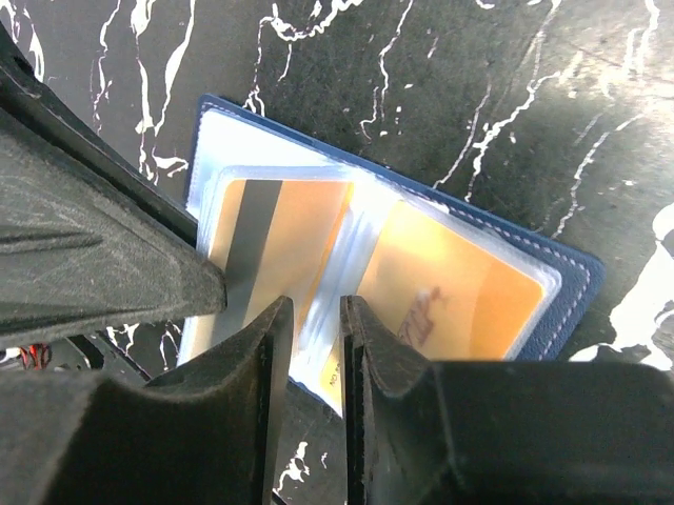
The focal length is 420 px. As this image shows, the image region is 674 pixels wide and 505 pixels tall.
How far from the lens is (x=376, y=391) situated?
0.216 feet

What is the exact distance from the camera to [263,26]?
15.2 centimetres

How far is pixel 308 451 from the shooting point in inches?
7.70

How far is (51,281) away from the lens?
0.334 ft

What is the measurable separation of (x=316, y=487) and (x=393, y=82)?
0.600 feet

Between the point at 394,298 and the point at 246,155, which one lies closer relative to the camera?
the point at 394,298

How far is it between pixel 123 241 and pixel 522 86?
11.6 cm

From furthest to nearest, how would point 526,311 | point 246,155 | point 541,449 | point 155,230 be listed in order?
1. point 246,155
2. point 526,311
3. point 155,230
4. point 541,449

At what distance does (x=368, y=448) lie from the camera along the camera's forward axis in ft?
0.260

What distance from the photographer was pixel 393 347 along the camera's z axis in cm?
9.4

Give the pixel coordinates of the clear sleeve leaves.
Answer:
[353, 253]

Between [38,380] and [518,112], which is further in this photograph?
[518,112]

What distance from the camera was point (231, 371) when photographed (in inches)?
3.08

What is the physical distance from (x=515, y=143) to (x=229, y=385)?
0.104 metres

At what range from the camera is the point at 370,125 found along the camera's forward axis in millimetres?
142

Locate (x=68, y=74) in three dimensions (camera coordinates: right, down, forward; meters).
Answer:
(-0.139, -0.094, 0.212)

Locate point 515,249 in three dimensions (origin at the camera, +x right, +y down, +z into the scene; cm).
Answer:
(5.5, -0.2, 12.7)

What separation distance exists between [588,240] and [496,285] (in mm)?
29
